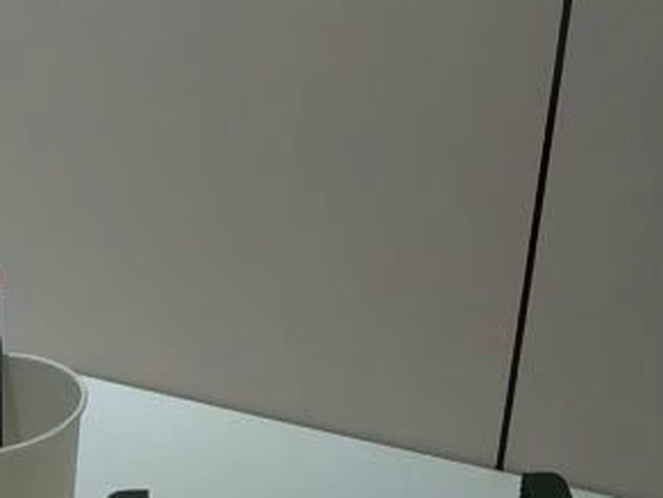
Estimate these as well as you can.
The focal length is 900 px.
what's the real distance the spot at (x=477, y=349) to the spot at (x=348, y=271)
About 3.5 inches.
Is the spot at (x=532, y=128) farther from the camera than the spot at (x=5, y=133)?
Nope.
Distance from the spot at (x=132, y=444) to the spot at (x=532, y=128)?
About 12.0 inches.
